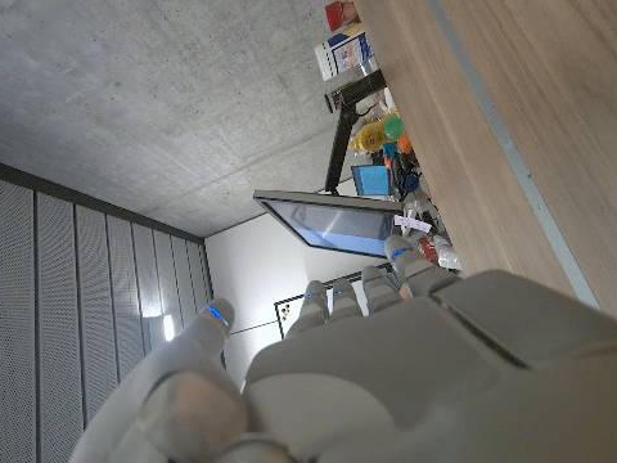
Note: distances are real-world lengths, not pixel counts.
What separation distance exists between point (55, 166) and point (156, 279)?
889mm

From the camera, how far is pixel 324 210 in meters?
0.742

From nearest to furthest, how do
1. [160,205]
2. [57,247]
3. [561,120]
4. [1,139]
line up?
1. [561,120]
2. [1,139]
3. [57,247]
4. [160,205]

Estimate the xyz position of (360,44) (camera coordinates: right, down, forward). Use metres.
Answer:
(0.162, -0.559, 0.989)

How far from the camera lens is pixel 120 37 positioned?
0.908 meters

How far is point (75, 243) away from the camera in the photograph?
1.390 meters

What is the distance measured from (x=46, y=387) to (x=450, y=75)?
5.454 feet

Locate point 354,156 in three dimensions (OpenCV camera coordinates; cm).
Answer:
(32.0, -50.4, 218.6)

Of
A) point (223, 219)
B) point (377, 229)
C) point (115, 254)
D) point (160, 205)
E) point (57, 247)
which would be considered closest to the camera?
point (377, 229)

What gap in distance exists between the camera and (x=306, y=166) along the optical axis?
2.080 m

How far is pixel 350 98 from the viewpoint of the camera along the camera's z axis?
0.722 meters

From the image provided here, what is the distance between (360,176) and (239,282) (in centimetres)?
139.0

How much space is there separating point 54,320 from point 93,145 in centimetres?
78.2

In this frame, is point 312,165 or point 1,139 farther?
point 312,165

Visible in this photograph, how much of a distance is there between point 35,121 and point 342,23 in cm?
124.2

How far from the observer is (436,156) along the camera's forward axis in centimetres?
45.2

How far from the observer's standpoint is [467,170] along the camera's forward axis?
0.367m

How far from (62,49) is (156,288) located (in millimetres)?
1392

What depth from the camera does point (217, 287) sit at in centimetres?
255.0

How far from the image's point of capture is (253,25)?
1.043 m

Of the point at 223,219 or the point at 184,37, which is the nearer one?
the point at 184,37

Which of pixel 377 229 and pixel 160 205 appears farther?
pixel 160 205

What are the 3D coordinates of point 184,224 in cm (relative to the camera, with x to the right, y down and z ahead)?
(-104.8, -5.3, 228.3)
